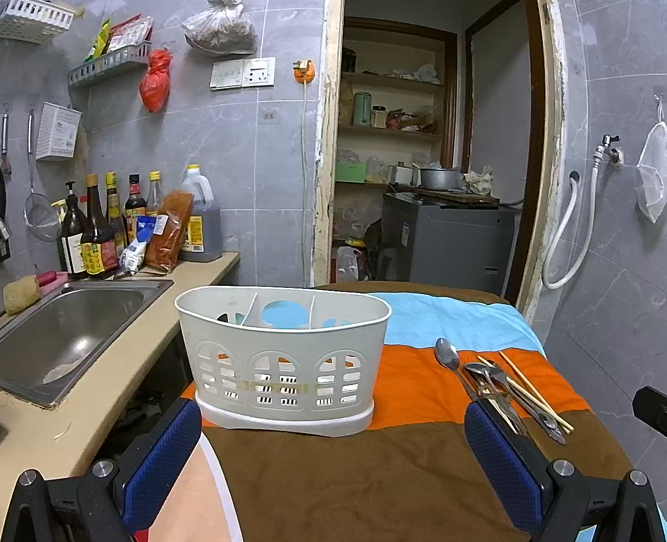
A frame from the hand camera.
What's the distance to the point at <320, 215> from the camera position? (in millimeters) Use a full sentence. The range from the camera to the point at <320, 215> is 839 mm.
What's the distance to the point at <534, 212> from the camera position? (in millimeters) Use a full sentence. The range from the camera to the point at <534, 212> is 890 mm.
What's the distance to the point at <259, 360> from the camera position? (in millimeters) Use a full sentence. The range from the camera to the point at <259, 360> is 240 mm.
